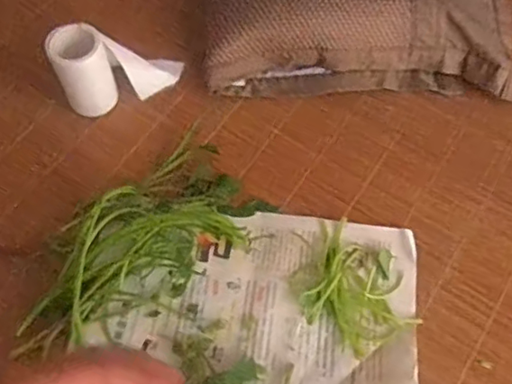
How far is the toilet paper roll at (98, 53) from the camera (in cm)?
66.4
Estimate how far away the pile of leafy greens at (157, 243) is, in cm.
58.1
